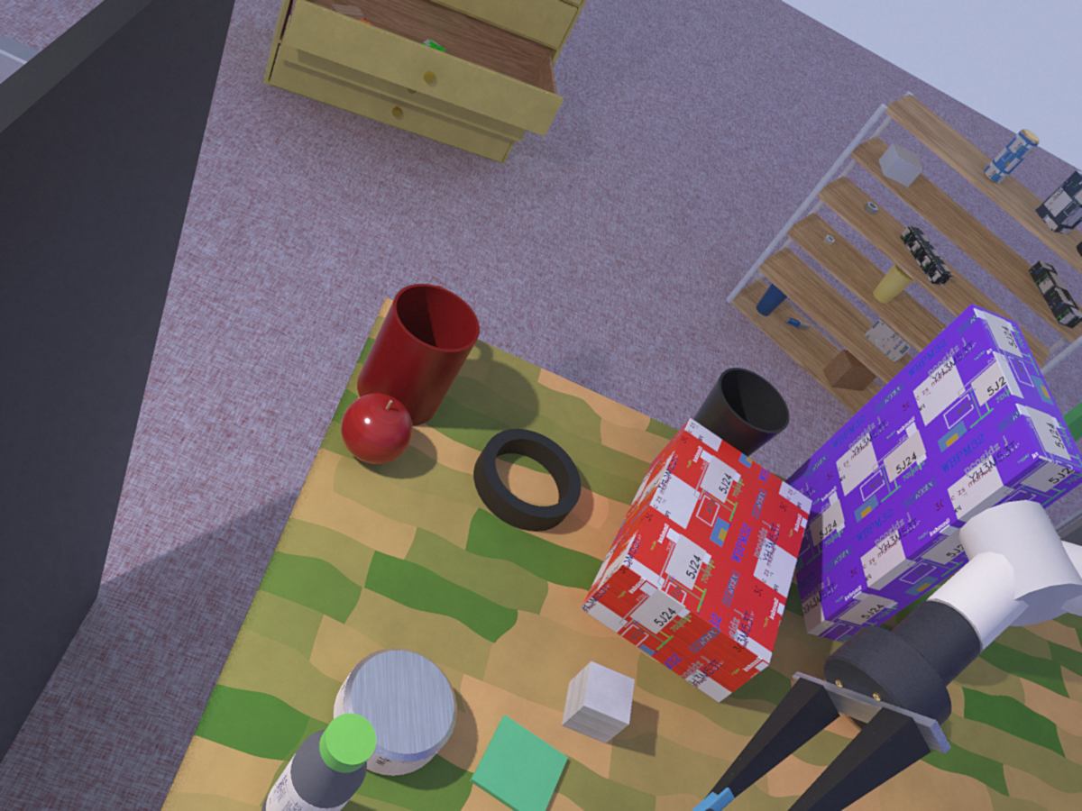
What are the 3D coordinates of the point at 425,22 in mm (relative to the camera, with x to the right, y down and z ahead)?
(-303, -1001, 2523)

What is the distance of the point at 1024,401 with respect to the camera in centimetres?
80.0

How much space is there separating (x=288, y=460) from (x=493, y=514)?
1057mm

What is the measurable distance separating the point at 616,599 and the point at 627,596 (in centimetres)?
1.3

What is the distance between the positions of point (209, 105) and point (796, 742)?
2.391 feet

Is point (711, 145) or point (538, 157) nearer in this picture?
point (538, 157)

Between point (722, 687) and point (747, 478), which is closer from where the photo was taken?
point (722, 687)

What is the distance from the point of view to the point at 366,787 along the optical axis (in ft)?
2.219

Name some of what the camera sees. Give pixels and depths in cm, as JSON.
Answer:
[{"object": "box", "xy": [927, 473], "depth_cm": 86.4}]

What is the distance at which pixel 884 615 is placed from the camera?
3.051 feet

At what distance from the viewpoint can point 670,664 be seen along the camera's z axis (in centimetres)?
85.0

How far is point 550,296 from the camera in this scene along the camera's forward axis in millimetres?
2512

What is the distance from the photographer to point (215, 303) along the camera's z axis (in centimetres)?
200.9

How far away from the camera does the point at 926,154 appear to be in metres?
4.372

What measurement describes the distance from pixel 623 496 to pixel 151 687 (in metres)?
0.911

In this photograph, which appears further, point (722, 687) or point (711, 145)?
point (711, 145)

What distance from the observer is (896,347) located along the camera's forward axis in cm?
273.6

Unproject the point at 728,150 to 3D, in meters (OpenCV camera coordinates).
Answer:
(0.685, -0.928, 3.516)
